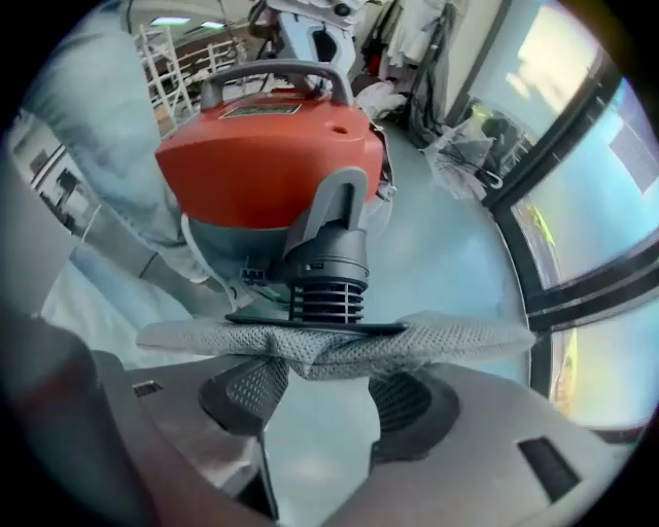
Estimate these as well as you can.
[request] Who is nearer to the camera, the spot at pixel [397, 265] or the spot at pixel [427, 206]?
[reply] the spot at pixel [397, 265]
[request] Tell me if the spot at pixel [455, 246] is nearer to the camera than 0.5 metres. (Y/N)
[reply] N
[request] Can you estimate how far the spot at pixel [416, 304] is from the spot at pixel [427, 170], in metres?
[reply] 0.999 metres
